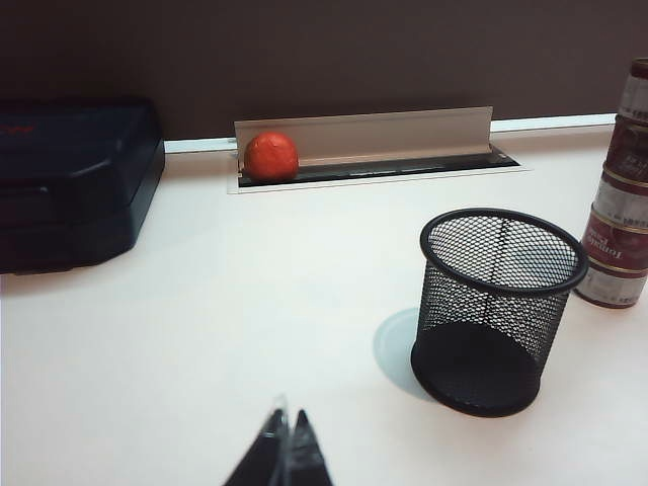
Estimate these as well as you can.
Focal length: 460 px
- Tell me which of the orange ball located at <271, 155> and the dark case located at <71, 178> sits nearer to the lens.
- The dark case.
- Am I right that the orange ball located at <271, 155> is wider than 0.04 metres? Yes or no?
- Yes.
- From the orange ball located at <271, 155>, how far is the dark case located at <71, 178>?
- 0.242 metres.
